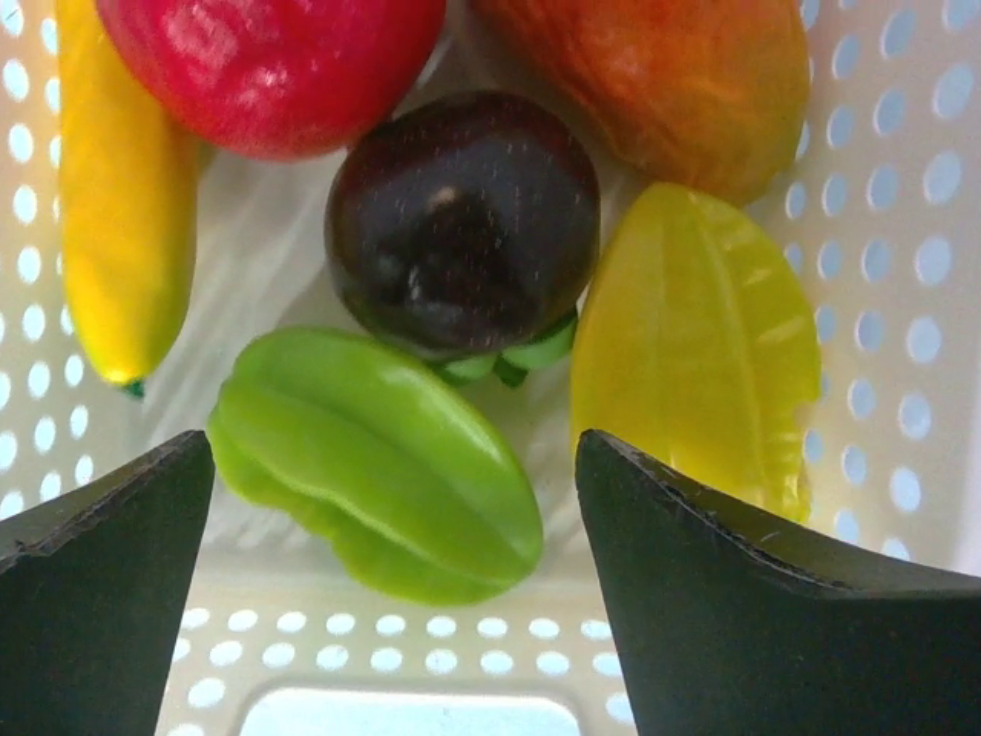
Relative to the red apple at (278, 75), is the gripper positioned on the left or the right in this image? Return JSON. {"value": "right"}
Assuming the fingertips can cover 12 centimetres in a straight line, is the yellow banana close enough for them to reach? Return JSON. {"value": true}
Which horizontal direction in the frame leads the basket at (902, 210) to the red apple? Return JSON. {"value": "left"}
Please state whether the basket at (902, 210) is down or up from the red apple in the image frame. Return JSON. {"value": "down"}
